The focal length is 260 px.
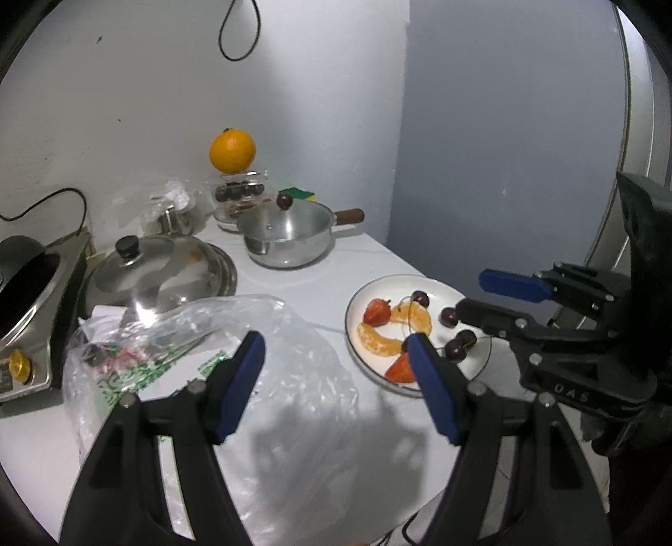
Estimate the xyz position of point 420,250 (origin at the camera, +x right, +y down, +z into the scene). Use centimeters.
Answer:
(21.5, -5.4, 61.5)

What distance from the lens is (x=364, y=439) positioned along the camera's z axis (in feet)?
0.675

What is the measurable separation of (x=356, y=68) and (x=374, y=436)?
0.826m

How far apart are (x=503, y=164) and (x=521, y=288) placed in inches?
13.45

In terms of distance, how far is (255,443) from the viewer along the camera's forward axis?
0.194 metres

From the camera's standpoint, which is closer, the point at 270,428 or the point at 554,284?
the point at 554,284

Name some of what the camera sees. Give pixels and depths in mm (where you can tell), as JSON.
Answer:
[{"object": "clear plastic bag", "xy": [294, 378]}, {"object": "white tabletop", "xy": [303, 290], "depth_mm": 380}]

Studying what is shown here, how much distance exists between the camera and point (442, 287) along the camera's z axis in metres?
0.346

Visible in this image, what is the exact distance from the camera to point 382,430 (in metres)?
0.213

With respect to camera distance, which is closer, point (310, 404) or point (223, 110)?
point (310, 404)

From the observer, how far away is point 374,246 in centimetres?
49.0

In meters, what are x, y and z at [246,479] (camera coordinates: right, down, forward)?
(-0.077, 0.183, 0.162)

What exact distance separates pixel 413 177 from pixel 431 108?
6.79 inches

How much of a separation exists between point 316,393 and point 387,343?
0.097 m

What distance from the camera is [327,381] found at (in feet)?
0.747

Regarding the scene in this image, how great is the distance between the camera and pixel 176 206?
0.420 meters

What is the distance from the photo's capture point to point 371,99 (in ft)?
2.141

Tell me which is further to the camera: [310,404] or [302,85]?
[302,85]
